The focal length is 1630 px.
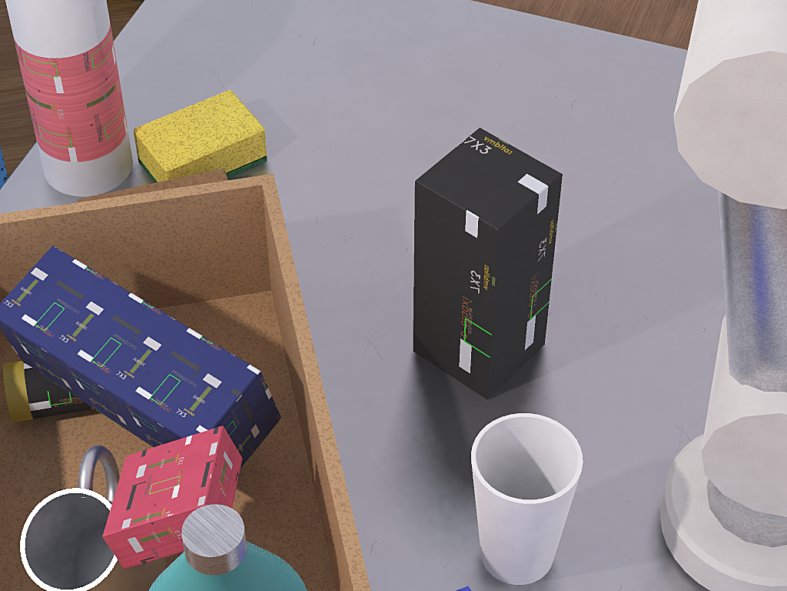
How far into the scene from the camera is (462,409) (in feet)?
4.000

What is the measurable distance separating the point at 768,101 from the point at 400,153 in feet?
2.068

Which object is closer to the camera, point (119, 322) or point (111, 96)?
point (119, 322)

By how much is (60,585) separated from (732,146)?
0.525 m

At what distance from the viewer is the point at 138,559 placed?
1.001 metres

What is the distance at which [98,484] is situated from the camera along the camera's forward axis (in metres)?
1.170

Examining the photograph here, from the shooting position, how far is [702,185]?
1379mm

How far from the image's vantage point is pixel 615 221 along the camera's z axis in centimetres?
135.0

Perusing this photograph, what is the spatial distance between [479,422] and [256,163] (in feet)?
1.081

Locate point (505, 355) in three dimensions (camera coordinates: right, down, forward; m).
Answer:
(0.083, 0.044, 1.207)

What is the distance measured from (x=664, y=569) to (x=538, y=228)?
0.251 m

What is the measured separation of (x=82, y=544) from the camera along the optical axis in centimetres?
111.3

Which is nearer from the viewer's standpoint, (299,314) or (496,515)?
(496,515)

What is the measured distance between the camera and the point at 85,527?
1106mm

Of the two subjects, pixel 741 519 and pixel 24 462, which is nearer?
pixel 741 519

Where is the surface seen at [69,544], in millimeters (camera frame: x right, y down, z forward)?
(-219, 168, 1099)

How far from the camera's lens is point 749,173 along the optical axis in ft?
2.749
